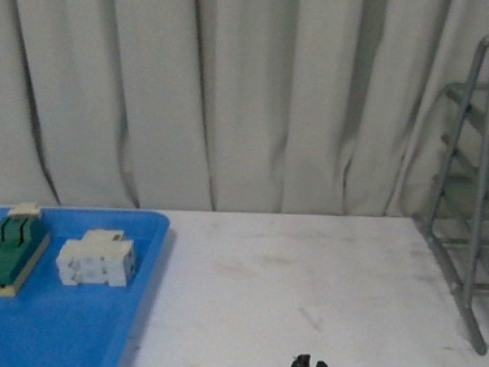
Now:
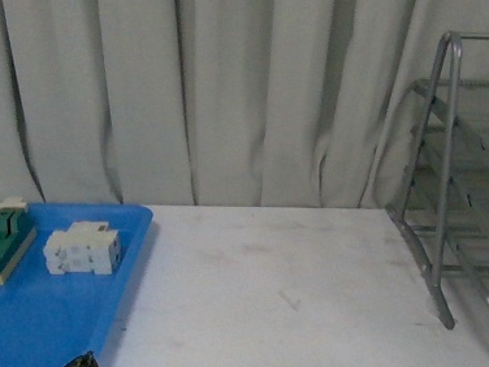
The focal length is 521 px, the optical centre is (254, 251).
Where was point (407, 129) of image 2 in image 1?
[438, 135]
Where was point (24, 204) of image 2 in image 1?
[37, 211]
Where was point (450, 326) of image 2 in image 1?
[482, 351]
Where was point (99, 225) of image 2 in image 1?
[114, 234]
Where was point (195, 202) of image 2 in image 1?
[213, 208]
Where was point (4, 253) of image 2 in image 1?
[16, 262]
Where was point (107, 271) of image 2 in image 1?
[121, 283]
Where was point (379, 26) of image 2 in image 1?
[411, 27]
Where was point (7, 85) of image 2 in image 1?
[20, 86]
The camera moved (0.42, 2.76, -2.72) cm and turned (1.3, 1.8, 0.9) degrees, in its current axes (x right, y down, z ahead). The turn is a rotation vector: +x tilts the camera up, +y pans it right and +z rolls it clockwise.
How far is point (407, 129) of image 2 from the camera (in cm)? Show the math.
Same point in image 1: (438, 135)
Lens distortion: small
Corrected for the turn = (438, 135) rotated by (-1.3, -1.8, -0.9) degrees = (417, 146)
Parallax in y = 146 − 129 = 17 px
Pixels from centre = 146 − 251 = -105 px
Depth = (focal length × move down − pixels from centre × move ahead) / parallax = (521 × 2.76 − (-105) × (-2.72)) / 17 = (1437.96 − 285.6) / 17 = 1152.36 / 17 = 67.8 cm
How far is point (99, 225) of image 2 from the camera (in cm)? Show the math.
Same point in image 1: (114, 234)
Lens distortion: small
Corrected for the turn = (114, 234) rotated by (-1.3, -1.8, -0.9) degrees = (96, 248)
Parallax in y = 248 − 225 = 23 px
Pixels from centre = 248 − 251 = -3 px
Depth = (focal length × move down − pixels from centre × move ahead) / parallax = (521 × 2.76 − (-3) × (-2.72)) / 23 = (1437.96 − 8.16) / 23 = 1429.8 / 23 = 62.2 cm
